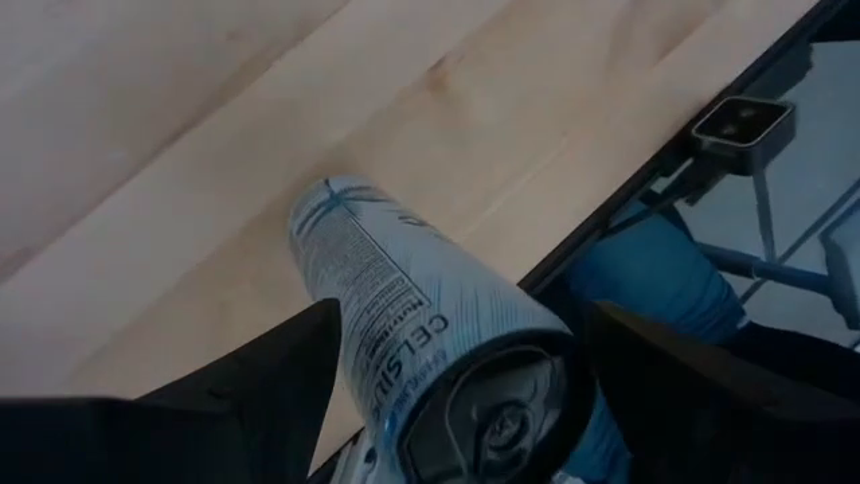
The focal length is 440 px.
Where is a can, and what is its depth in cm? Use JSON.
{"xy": [470, 383], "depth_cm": 10.2}
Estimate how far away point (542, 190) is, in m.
0.29
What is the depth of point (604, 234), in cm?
32.7
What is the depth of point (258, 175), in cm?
21.0
